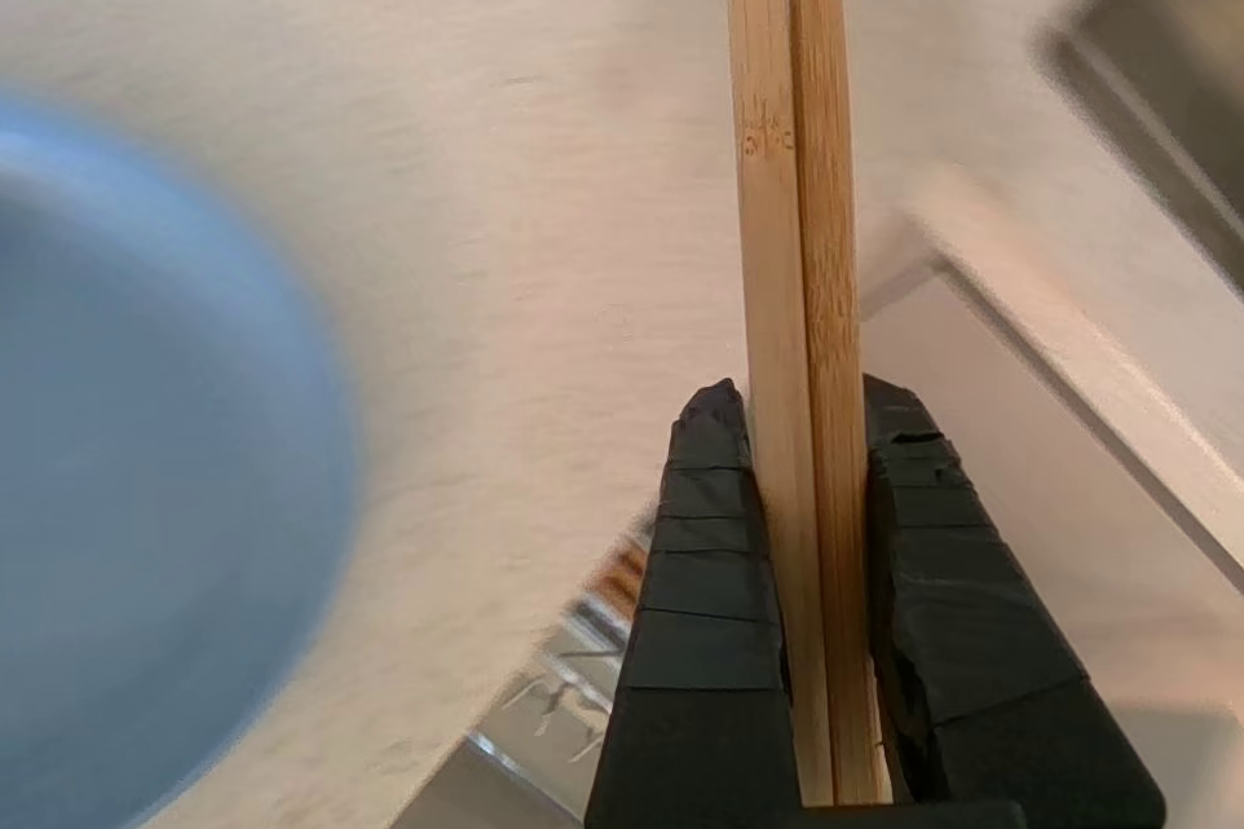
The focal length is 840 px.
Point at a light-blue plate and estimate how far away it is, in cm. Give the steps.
Location: (76, 512)
Endpoints: (134, 148), (134, 825)
Span in the image = 825 - 148 = 677 px
Actual span ~ 17.6 cm
Distance = focal length * actual span / span in the image = 840 * 17.6 / 677 = 21.8 cm
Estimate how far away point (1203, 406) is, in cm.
42.0
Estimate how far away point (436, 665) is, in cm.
24.8
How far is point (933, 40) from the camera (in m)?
0.404
